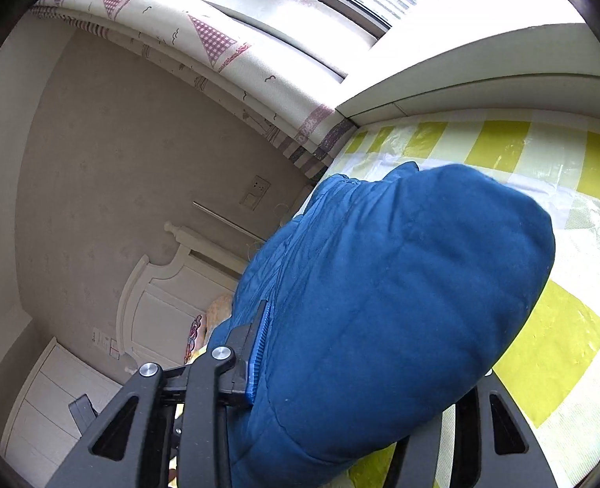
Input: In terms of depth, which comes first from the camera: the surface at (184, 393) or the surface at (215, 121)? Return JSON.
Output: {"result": "surface at (184, 393)"}
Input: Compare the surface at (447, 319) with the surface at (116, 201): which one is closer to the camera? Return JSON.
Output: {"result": "surface at (447, 319)"}
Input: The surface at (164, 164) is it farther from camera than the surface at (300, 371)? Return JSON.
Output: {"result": true}
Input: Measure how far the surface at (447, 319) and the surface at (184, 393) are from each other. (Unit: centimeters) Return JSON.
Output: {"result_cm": 8}
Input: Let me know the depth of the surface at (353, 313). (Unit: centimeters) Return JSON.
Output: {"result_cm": 7}
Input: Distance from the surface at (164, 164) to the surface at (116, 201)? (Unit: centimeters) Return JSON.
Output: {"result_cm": 41}
